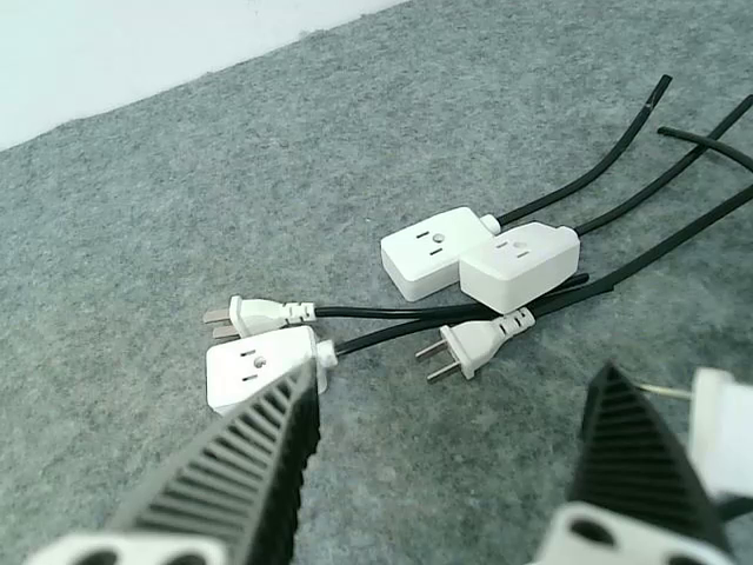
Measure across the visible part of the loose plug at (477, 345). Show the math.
Real span ~ 1.9 cm
Edge pixels: (472, 322), (482, 367)
Span in pixels = sqrt((482 - 472)**2 + (367 - 322)**2) = 46 px
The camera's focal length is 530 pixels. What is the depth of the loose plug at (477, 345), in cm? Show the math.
Distance from the camera = focal length * real span / span in pixels = 530 * 1.9 / 46 = 21.9 cm
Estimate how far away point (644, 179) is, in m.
0.265
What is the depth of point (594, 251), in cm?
24.8
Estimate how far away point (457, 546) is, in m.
0.192
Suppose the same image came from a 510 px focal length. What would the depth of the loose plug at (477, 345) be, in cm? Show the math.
Distance from the camera = focal length * real span / span in pixels = 510 * 1.9 / 46 = 21.1 cm
